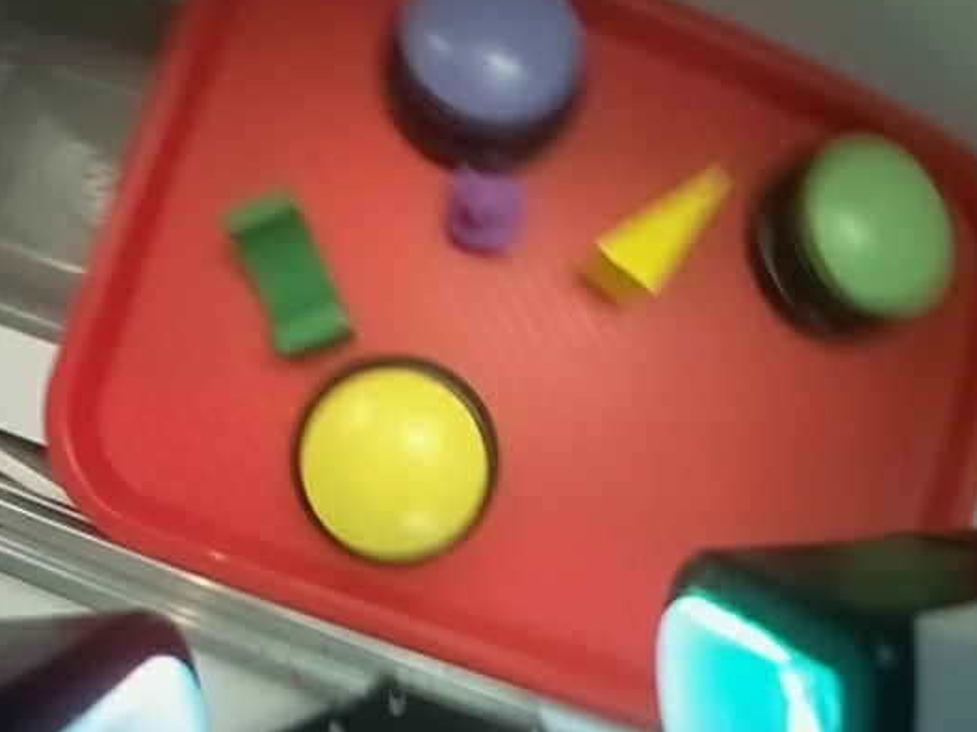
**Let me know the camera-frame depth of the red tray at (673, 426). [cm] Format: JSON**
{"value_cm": 26.7}

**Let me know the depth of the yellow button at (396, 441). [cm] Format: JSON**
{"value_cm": 23.0}

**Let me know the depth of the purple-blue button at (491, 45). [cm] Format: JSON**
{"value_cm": 23.0}

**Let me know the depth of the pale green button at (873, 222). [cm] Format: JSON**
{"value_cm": 23.8}

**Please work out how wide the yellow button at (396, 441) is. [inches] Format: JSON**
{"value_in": 2.9}

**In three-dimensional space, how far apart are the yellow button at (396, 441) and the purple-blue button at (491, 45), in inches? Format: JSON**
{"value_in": 6.2}

